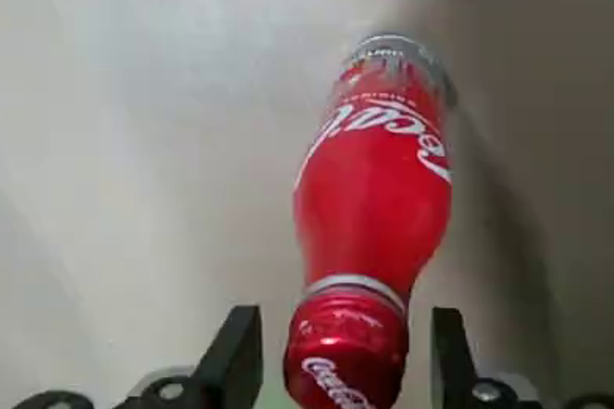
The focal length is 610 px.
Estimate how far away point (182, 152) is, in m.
0.325
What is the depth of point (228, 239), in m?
0.347
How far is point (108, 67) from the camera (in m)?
0.307
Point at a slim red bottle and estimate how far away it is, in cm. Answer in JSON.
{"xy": [371, 195], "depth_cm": 17.5}
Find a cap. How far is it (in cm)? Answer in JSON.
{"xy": [348, 348], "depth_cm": 13.1}
